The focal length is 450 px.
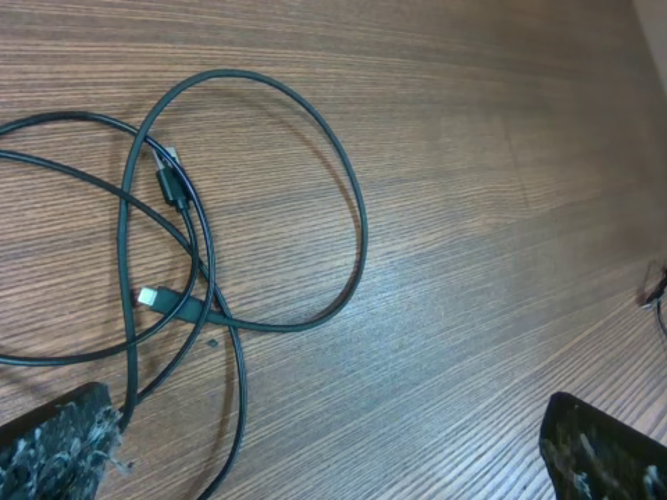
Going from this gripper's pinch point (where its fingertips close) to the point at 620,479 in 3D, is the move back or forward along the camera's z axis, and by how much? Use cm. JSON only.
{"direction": "back", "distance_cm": 2.5}

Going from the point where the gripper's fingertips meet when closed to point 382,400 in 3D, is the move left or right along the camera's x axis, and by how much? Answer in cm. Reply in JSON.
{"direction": "right", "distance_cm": 3.1}

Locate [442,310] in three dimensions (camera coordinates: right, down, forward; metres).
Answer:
(0.078, 0.043, 0.323)

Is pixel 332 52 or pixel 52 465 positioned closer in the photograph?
pixel 52 465

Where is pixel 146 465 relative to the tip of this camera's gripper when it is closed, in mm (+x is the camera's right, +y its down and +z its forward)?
(-83, 62, 104)

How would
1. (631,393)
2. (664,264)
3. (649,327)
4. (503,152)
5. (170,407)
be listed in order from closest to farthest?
(170,407) < (503,152) < (631,393) < (649,327) < (664,264)

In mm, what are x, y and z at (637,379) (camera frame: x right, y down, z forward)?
(311, 133, 457)

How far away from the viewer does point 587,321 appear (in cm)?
42.7

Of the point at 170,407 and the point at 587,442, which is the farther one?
the point at 170,407

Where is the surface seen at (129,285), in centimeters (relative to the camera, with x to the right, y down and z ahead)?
(-9.6, 1.7, 21.1)

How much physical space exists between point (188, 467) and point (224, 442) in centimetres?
2.0

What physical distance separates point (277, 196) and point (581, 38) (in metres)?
0.52

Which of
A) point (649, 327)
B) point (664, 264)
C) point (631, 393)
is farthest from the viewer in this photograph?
point (664, 264)

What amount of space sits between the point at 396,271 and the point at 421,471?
0.13 meters

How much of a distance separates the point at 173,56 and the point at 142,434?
19.7 centimetres

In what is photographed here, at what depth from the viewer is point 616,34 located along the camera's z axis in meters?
0.64

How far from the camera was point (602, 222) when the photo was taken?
48.9 centimetres

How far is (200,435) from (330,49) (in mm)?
260

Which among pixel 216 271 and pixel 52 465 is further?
pixel 216 271

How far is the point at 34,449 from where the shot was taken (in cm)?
7.0

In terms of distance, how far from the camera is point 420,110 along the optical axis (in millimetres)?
357

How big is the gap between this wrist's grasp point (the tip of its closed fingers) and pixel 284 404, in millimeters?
157

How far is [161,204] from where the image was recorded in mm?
229

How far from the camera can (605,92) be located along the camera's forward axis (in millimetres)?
571

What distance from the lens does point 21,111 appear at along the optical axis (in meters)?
0.20

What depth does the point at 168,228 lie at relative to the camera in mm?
224

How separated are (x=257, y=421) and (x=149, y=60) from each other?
200mm
